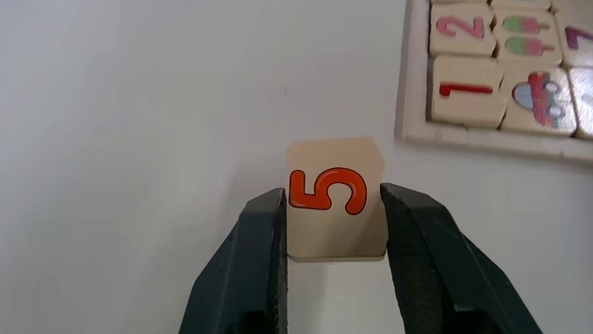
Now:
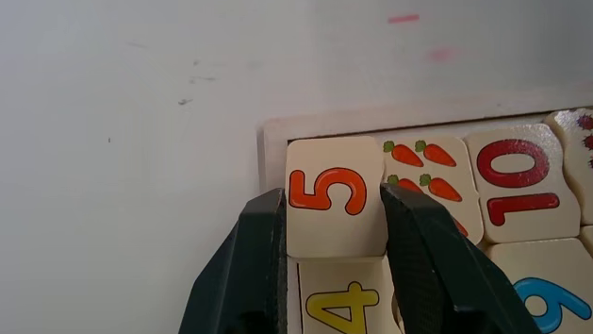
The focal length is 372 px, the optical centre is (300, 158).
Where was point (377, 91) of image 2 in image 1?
out of view
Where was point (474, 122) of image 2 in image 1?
out of view
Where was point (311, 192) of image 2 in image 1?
moved
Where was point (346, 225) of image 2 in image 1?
moved
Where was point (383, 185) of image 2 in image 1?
on the gripper
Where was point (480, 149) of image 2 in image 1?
out of view
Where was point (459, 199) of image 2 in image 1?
out of view
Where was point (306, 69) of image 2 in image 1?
out of view
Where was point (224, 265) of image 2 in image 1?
on the gripper
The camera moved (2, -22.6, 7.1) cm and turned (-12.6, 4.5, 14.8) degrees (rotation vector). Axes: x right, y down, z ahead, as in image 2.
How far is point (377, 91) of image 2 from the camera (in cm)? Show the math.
Match in image 1: out of view, so can't triangulate
Depth by eye ≈ 13.0 cm
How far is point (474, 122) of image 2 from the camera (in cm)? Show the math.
Match in image 1: out of view, so can't triangulate
Depth by eye ≈ 12.3 cm
